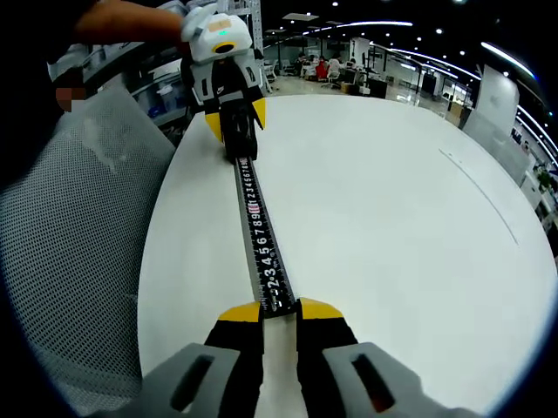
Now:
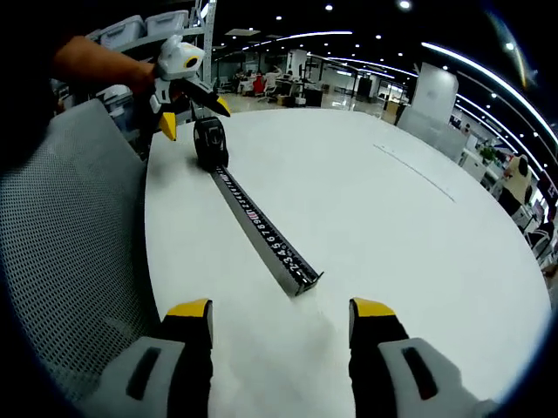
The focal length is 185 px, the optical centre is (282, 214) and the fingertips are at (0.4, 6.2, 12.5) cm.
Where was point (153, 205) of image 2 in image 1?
[164, 201]
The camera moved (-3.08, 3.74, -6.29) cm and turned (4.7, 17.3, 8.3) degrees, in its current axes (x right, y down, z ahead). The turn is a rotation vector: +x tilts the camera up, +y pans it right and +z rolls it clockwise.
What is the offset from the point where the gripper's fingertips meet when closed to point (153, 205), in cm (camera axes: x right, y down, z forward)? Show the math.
Same point in image 1: (164, 201)
Lens distortion: large, but it has little effect on this depth
With the camera's turn undone = (164, 201) rotated by (-4.7, -17.3, -8.3) degrees = (63, 242)
Parallax in x = 63 − 153 = -90 px
Pixels from centre = 63 − 282 = -219 px
Depth = (focal length × move right − pixels from centre × move ahead) ÷ parallax = (185 × (-3.08) − (-219) × (-6.29)) ÷ (-90) = (-569.8 − 1377.51) ÷ (-90) = -1947.31 ÷ (-90) = 21.6 cm
Right of the camera ≈ -18.4 cm
Down from the camera ≈ -1.4 cm
Offset = (right, down, depth) − fingertips = (-18.4, -1.4, 21.6) − (0.4, 6.2, 12.5) = (-18.8, -7.6, 9.1) cm
Between the fingers? no
